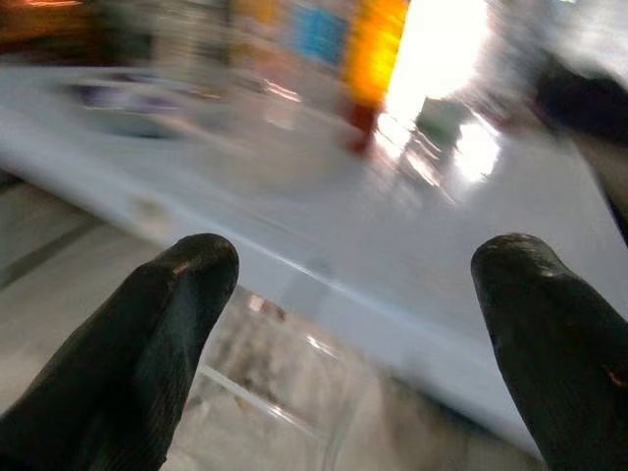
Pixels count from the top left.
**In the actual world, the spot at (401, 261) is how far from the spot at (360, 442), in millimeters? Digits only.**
744

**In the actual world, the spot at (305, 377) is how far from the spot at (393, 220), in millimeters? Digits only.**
753

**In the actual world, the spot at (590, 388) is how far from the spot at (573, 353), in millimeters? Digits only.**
5

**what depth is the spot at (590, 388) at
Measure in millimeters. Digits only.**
62

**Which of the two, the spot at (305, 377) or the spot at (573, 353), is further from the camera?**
spot at (305, 377)

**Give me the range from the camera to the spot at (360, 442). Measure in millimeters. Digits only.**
871

